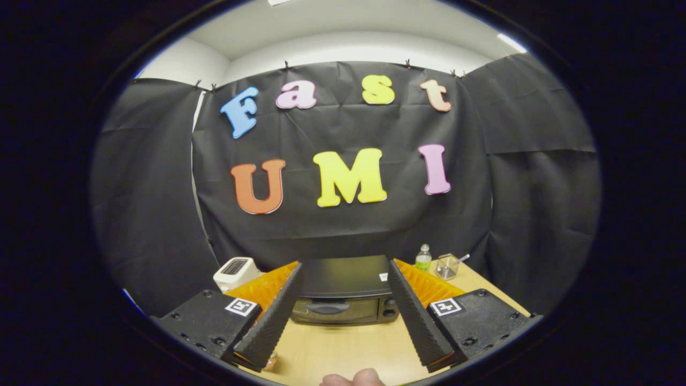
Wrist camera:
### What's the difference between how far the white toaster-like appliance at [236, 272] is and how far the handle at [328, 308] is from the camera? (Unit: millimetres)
around 162 millimetres

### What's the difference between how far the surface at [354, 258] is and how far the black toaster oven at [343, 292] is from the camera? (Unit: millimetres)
around 187 millimetres

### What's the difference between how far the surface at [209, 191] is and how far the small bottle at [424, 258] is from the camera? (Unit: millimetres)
around 223 millimetres

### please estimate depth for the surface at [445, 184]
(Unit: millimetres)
around 900 millimetres

